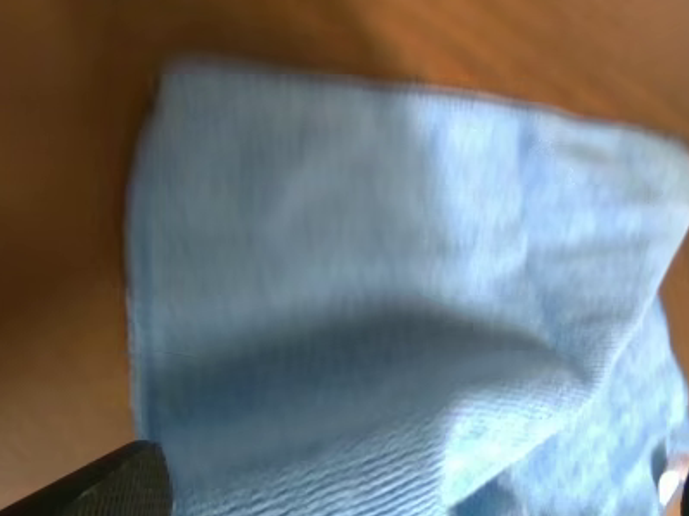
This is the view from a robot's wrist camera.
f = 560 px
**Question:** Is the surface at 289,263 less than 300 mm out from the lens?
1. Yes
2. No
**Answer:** 1. Yes

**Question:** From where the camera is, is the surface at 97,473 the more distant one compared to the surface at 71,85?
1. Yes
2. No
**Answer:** 2. No

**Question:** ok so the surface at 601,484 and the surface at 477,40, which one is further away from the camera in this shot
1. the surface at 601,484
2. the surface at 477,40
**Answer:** 1. the surface at 601,484

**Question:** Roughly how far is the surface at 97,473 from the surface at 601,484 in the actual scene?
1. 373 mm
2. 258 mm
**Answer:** 2. 258 mm

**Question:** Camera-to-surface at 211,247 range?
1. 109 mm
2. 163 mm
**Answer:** 2. 163 mm

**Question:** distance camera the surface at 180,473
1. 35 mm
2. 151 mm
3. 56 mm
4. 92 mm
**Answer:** 2. 151 mm

